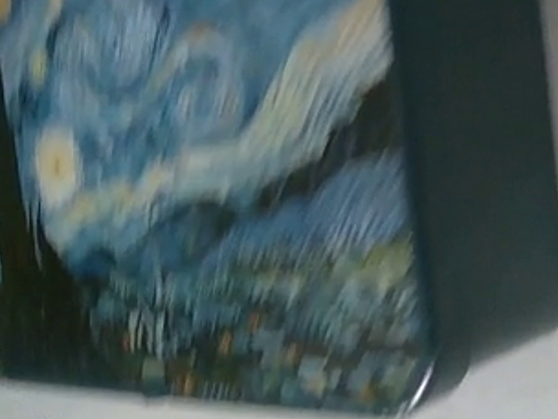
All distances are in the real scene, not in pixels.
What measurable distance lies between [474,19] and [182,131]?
70 mm

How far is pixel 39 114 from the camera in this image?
8.18 inches

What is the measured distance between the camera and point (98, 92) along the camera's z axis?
7.44 inches

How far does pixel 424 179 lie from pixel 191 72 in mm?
63

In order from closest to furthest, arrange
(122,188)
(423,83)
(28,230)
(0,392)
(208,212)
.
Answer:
(423,83) → (208,212) → (122,188) → (28,230) → (0,392)

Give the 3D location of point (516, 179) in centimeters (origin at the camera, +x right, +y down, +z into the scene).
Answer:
(5.4, -0.7, 15.9)

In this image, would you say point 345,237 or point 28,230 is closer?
point 345,237

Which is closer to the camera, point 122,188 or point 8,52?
point 122,188

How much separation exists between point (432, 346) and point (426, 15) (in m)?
0.062

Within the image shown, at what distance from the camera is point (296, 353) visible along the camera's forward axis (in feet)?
0.480

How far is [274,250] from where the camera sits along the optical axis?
0.490 feet

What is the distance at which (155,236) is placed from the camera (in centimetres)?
17.6

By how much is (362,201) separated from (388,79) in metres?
0.023

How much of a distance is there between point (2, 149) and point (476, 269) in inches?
5.85

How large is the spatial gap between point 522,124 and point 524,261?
0.108 ft

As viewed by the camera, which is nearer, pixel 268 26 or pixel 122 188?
pixel 268 26

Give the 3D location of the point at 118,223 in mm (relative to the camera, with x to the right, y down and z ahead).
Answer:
(-39, 3, 185)

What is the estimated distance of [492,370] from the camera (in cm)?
19.7

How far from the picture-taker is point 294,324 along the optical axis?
14.6cm

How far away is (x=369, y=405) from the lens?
0.134 m

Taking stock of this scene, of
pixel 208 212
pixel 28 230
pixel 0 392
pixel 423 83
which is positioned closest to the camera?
pixel 423 83

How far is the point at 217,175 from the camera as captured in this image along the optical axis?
160 millimetres

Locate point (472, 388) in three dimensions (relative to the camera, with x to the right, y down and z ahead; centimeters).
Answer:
(5.6, 5.2, 20.2)
